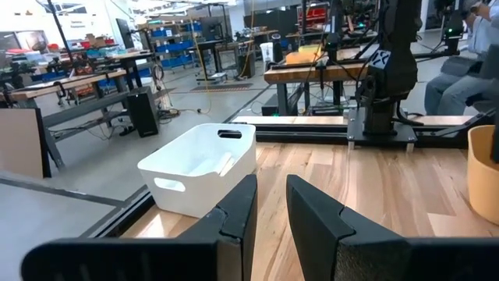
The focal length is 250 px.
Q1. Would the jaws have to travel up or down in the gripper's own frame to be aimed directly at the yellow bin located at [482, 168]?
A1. down

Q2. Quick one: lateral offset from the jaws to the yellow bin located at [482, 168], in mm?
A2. 269 millimeters to the right

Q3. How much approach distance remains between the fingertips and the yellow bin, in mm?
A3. 178 millimeters

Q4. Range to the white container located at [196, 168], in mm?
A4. 520 millimeters

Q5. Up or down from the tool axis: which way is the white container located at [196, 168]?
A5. down

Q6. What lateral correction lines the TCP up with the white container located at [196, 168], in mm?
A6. 123 millimeters to the left

